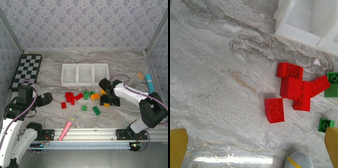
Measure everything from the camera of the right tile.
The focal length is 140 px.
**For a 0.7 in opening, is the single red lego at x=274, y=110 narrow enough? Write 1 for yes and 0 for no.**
0

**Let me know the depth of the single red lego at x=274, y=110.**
About 273 mm

